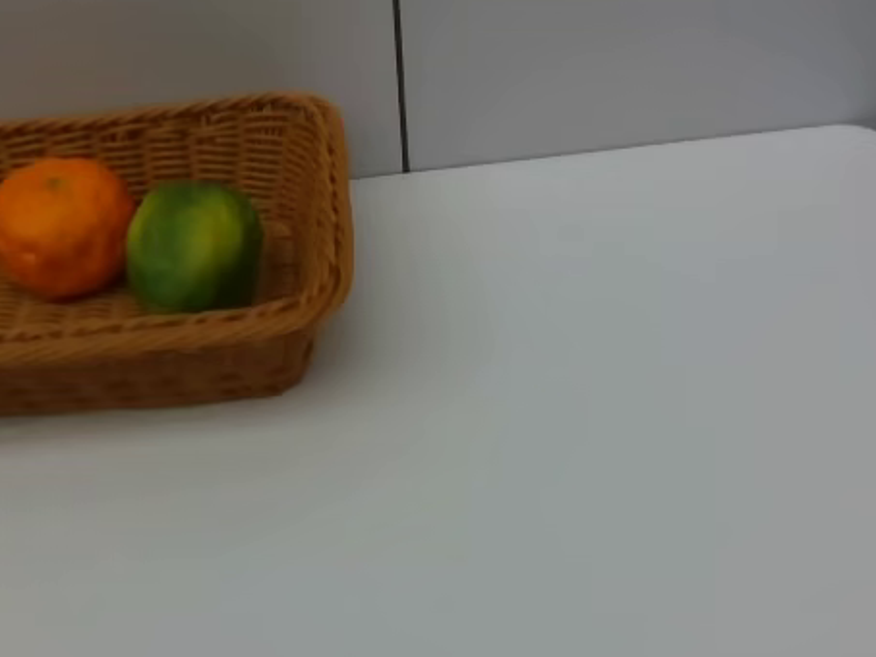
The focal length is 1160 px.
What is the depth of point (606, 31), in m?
0.62
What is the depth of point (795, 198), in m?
0.64
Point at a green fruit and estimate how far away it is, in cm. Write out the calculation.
Location: (196, 230)
Opposite edges: (128, 247), (262, 247)
Size in pixels = 262 - 128 = 134 px
Real size ≈ 6.3 cm
Distance from the camera = focal length · real size / size in pixels = 1160 · 6.3 / 134 = 54.5 cm
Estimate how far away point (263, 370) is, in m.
0.53
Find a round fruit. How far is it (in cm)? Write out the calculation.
Location: (58, 215)
Opposite edges: (59, 159), (59, 298)
Size in pixels = 298 - 159 = 139 px
Real size ≈ 6.9 cm
Distance from the camera = focal length · real size / size in pixels = 1160 · 6.9 / 139 = 57.6 cm
